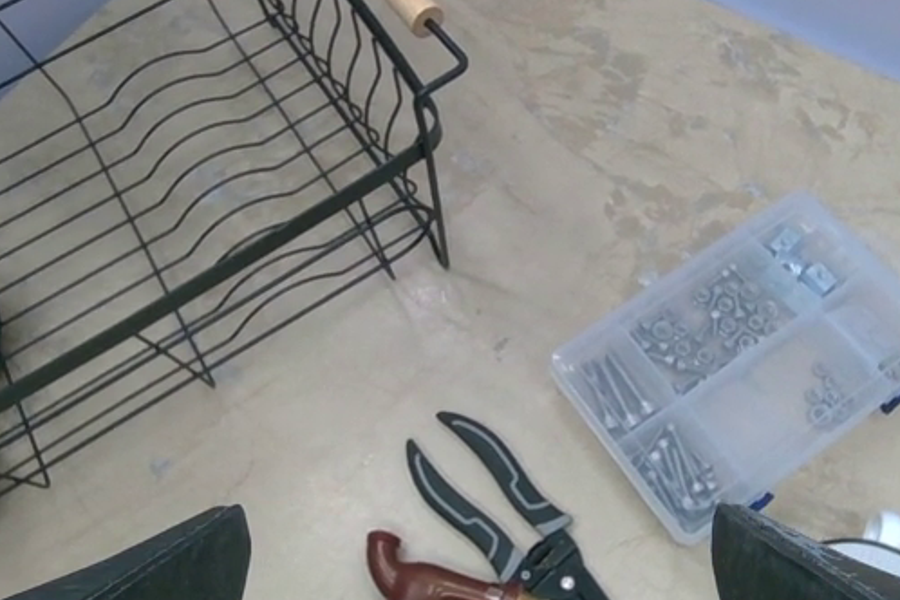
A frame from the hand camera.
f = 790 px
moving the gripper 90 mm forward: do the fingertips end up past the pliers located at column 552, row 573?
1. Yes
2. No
2. No
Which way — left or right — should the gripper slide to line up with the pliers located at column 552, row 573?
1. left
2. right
2. right
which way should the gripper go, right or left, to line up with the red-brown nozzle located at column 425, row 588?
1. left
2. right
1. left
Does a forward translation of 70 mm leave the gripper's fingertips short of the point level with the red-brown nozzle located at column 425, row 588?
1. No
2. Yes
2. Yes
